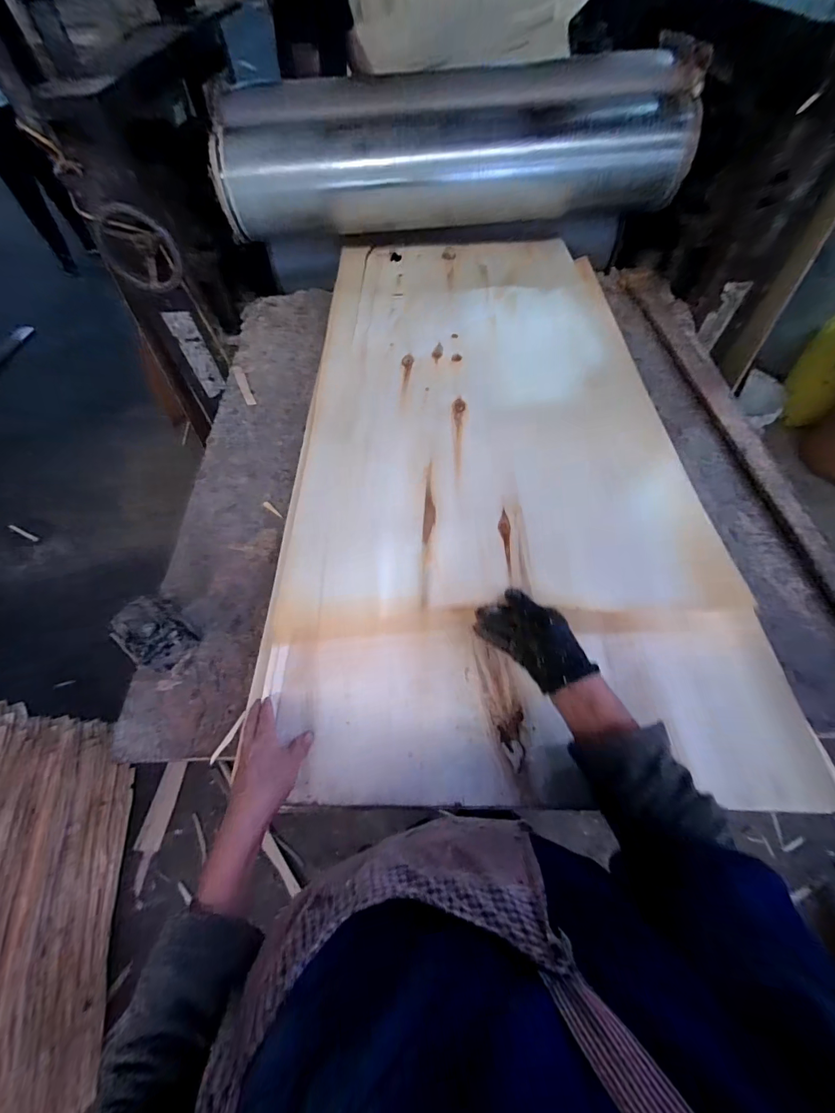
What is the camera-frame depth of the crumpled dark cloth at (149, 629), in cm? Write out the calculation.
Opposite edges: (127, 604), (179, 663)
Physical size across the line of sight ≈ 12.6 cm
Apparent size = √((179 - 127)² + (663 - 604)²) = 79 px
Focal length ≈ 400 px
Depth = focal length · physical size / apparent size = 400 · 12.6 / 79 = 63.8 cm
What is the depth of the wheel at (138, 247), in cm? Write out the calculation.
Opposite edges: (91, 218), (183, 280)
Physical size across the line of sight ≈ 23.8 cm
Apparent size = √((183 - 91)² + (280 - 218)²) = 111 px
Depth = focal length · physical size / apparent size = 400 · 23.8 / 111 = 85.8 cm
